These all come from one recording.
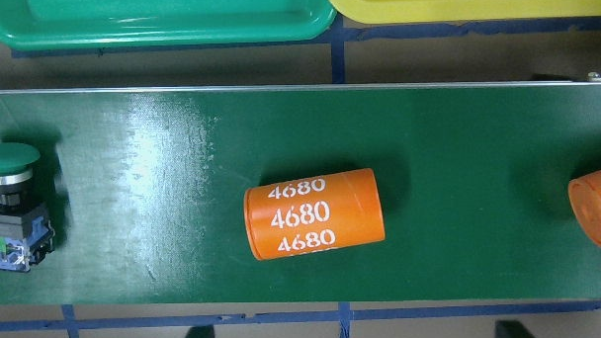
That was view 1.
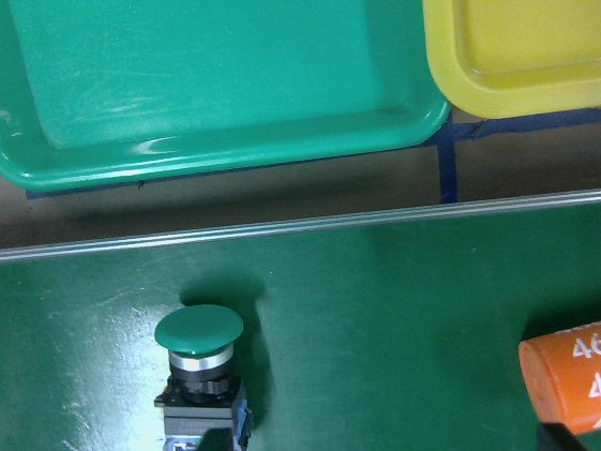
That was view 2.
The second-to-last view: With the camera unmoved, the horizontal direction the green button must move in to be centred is right.
